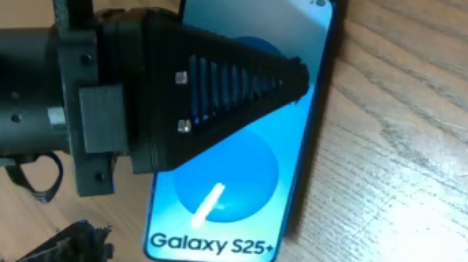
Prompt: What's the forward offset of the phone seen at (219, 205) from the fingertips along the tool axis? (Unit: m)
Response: Around 0.114 metres to go.

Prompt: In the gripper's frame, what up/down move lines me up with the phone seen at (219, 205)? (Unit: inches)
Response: Go 3.2 inches down.

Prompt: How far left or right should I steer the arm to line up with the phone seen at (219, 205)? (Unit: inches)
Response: Maybe 1.1 inches to the left.

